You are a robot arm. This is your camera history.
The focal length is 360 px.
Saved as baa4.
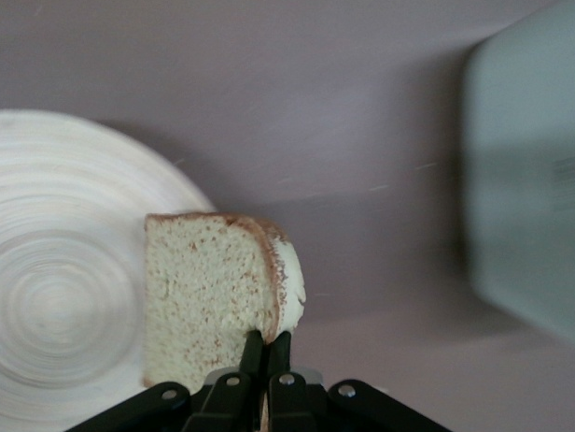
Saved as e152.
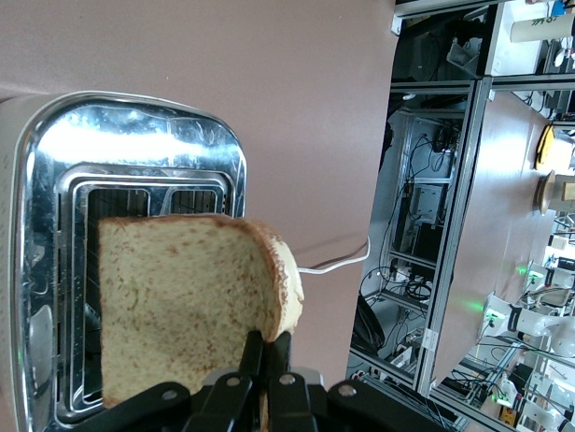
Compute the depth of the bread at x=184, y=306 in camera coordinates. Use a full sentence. The range from the camera to the bread at x=184, y=306 is 7.0 inches.
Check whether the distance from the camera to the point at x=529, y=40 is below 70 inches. Yes
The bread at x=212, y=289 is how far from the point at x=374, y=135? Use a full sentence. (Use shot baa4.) In the real scene, the point at x=374, y=135 and the bread at x=212, y=289 are separated by 8.1 inches, point to point.
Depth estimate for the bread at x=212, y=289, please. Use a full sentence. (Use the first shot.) From where the picture was taken, the bread at x=212, y=289 is about 6.9 inches away.
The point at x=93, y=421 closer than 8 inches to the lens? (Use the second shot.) Yes
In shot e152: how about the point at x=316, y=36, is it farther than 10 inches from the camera Yes
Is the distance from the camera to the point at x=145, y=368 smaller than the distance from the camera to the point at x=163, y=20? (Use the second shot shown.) Yes
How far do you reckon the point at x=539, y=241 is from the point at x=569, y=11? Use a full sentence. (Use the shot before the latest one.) A string stretched from the point at x=539, y=241 to the point at x=569, y=11 would measure 5.5 inches.
